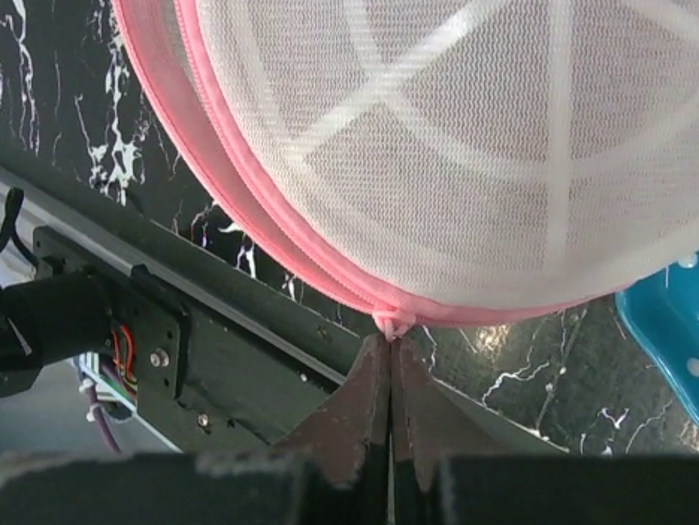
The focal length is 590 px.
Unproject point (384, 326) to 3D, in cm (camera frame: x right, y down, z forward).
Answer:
(0.9, 1.6, 14.6)

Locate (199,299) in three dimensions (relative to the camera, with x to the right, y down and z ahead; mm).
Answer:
(-102, 26, 411)

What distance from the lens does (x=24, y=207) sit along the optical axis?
0.529 meters

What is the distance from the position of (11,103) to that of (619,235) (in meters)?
0.535

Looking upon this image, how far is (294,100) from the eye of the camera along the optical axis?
12.9cm

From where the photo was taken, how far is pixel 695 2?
0.113 meters

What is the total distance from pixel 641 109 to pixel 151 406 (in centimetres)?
42.8

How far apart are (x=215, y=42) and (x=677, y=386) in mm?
187

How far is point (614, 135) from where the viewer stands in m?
0.123

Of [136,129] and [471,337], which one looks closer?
[471,337]

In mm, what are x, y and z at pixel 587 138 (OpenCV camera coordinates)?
(51, -27, 123)

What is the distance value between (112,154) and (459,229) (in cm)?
37.0

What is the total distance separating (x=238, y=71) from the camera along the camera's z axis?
0.129m

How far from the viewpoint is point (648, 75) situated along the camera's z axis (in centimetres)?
11.8

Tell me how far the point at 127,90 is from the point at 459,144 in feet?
1.141

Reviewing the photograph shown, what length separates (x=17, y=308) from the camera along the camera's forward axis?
40.8 centimetres

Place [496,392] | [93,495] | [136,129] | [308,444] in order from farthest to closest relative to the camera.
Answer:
[136,129]
[496,392]
[308,444]
[93,495]

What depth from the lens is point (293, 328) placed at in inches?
14.15

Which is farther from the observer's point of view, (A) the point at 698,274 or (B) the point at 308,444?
(A) the point at 698,274

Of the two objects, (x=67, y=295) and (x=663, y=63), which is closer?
(x=663, y=63)

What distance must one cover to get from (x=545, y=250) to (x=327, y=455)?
80mm

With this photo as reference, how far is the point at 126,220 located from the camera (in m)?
0.449

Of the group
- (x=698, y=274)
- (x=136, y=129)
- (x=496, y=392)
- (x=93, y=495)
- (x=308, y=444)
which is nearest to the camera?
(x=93, y=495)
